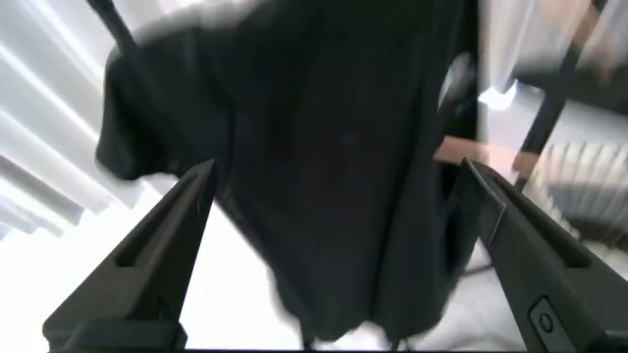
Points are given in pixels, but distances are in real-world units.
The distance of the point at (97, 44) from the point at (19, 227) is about one hundred twelve centimetres.
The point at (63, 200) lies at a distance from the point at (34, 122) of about forty-eight centimetres.
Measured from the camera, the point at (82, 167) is one hundred thirty-one centimetres away.
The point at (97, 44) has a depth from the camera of ninety-eight centimetres.
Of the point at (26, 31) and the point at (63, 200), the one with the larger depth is the point at (63, 200).
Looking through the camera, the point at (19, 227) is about one hundred fifty-two centimetres away.
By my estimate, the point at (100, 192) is one hundred forty-four centimetres from the camera.
